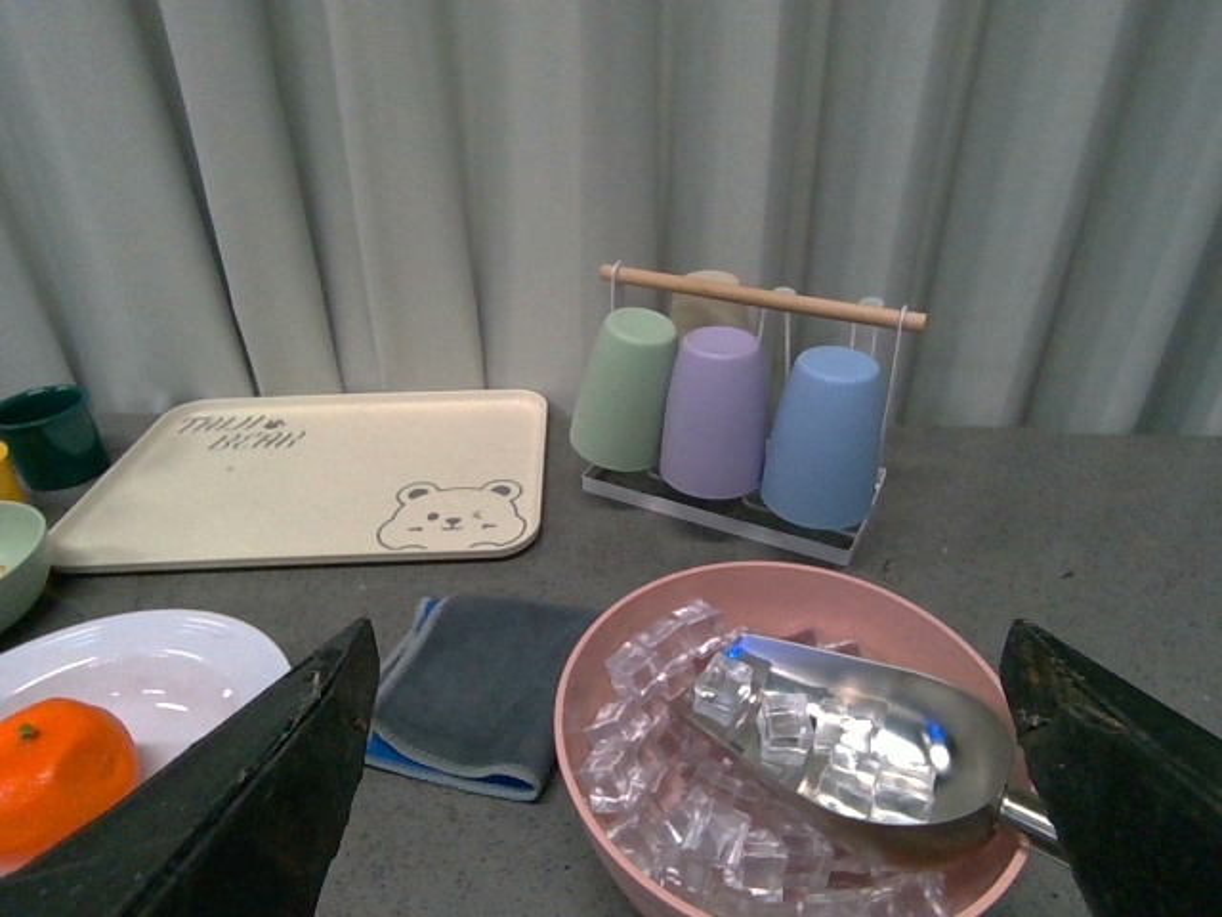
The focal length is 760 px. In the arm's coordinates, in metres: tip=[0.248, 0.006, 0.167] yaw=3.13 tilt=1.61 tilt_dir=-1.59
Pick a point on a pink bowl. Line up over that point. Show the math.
Pink bowl: pixel (778, 600)
Where the gripper would land: below the picture
Gap right in the picture ≈ 0.076 m
Gap up in the picture ≈ 0.252 m
Picture right, in the arm's axes = (cos(yaw), sin(yaw)) = (cos(3.13), sin(3.13)) = (-1.000, 0.012)
Picture up, in the arm's axes = (-sin(yaw), cos(yaw)) = (-0.012, -1.000)
Move = gap right × picture right + gap up × picture up = 0.076 × (-1.000, 0.012) + 0.252 × (-0.012, -1.000) = (-0.079, -0.251) m
Target = tip + move = (0.248, 0.006) + (-0.079, -0.251) = (0.169, -0.245) m
Distance to move = √((-0.079)² + (-0.251)²) = 0.263 m
Lined up already (within 0.02 m)? 0.263 ≥ 0.02, so no
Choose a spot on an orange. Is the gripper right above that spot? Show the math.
Orange: pixel (69, 763)
Where the gripper would land: below the picture
Gap right in the picture ≈ -0.271 m
Gap up in the picture ≈ 0.171 m
Picture right, in the arm's axes = (cos(yaw), sin(yaw)) = (cos(3.13), sin(3.13)) = (-1.000, 0.012)
Picture up, in the arm's axes = (-sin(yaw), cos(yaw)) = (-0.012, -1.000)
Move = gap right × picture right + gap up × picture up = -0.271 × (-1.000, 0.012) + 0.171 × (-0.012, -1.000) = (0.269, -0.174) m
Target = tip + move = (0.248, 0.006) + (0.269, -0.174) = (0.517, -0.168) m
Distance to move = √(0.269² + (-0.174)²) = 0.320 m
Lined up (within 0.02 m)? 0.320 ≥ 0.02, so no
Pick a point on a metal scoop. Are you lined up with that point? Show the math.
Metal scoop: pixel (936, 721)
Where the gripper would land: below the picture
Gap right in the picture ≈ 0.124 m
Gap up in the picture ≈ 0.155 m
Picture right, in the arm's axes = (cos(yaw), sin(yaw)) = (cos(3.13), sin(3.13)) = (-1.000, 0.012)
Picture up, in the arm's axes = (-sin(yaw), cos(yaw)) = (-0.012, -1.000)
Move = gap right × picture right + gap up × picture up = 0.124 × (-1.000, 0.012) + 0.155 × (-0.012, -1.000) = (-0.126, -0.154) m
Target = tip + move = (0.248, 0.006) + (-0.126, -0.154) = (0.122, -0.148) m
Distance to move = √((-0.126)² + (-0.154)²) = 0.199 m
Lined up (within 0.02 m)? 0.199 ≥ 0.02, so no
